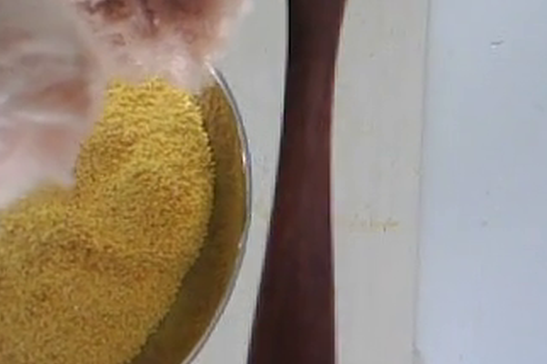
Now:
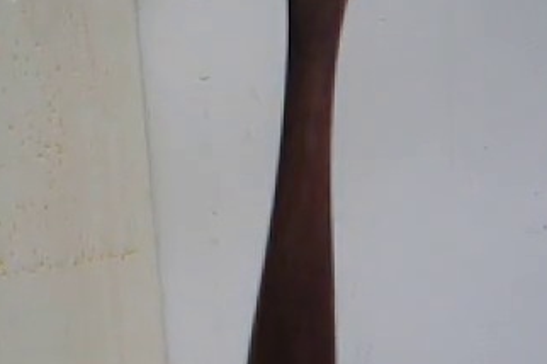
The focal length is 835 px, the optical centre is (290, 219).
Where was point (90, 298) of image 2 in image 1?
[349, 266]
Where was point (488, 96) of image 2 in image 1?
out of view
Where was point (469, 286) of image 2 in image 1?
out of view
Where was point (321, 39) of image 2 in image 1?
moved
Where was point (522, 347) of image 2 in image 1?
out of view
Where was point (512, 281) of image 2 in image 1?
out of view
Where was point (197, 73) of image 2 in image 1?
[491, 37]
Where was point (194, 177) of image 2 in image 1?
[471, 151]
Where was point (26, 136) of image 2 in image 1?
hidden
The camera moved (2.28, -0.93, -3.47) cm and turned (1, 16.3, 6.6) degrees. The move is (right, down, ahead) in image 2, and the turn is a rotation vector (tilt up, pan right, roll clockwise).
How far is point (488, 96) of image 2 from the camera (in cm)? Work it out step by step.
Match in image 1: out of view, so can't triangulate
Depth ≈ 47.5 cm
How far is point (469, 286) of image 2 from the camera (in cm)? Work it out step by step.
Match in image 1: out of view, so can't triangulate
Depth ≈ 50.8 cm
